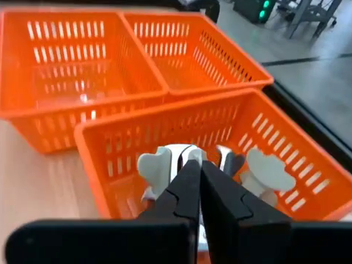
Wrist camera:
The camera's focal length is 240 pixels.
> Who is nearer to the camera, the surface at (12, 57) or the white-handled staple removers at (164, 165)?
The white-handled staple removers at (164, 165)
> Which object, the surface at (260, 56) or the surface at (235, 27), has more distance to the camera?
The surface at (235, 27)
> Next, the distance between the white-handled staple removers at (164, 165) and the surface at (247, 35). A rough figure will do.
Approx. 2.9 metres
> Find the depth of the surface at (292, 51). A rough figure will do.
Approx. 2.6 metres
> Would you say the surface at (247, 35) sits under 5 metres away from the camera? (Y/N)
Y
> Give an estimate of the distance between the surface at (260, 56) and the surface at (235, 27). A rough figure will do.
Approx. 0.7 metres
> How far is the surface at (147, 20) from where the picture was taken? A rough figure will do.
Approx. 0.3 metres
